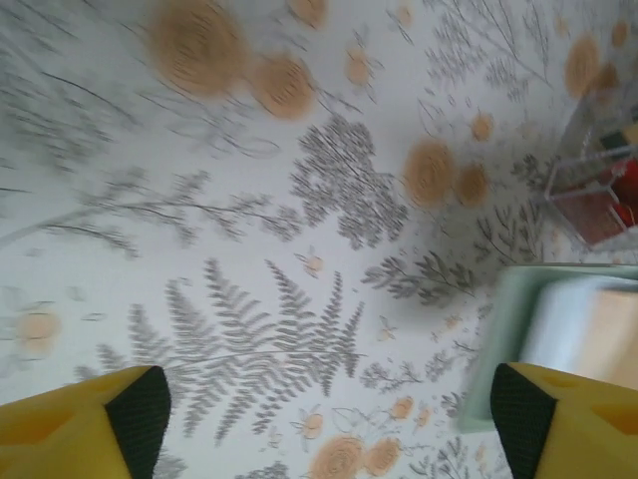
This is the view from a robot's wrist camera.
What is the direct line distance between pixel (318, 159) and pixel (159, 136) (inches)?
They're about 3.0 in apart.
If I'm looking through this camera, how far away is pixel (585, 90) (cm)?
I'd say 30.5 cm.
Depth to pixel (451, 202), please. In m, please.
0.254 m from the camera.
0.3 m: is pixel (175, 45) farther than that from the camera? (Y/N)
N
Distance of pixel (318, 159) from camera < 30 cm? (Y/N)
Y
